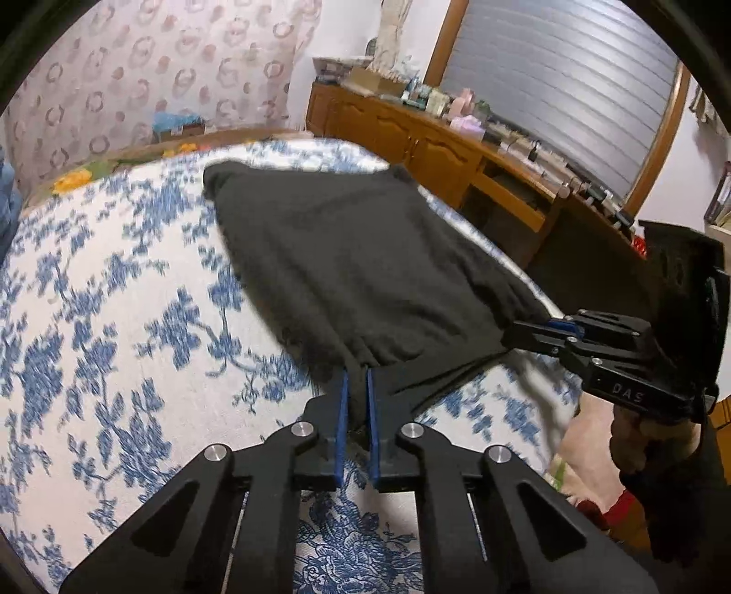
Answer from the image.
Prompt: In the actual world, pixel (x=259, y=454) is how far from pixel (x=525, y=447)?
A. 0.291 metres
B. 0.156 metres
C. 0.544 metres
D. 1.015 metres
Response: B

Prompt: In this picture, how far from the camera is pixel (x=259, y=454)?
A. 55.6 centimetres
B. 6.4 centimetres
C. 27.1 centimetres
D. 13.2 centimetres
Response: B

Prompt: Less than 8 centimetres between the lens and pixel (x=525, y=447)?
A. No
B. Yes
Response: A

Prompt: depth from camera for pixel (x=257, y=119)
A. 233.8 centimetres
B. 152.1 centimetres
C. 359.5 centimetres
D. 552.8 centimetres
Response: B

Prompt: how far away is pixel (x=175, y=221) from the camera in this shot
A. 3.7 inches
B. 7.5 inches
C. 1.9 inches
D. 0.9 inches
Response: B

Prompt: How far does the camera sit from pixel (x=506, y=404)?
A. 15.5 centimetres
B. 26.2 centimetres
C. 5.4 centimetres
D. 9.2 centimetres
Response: A

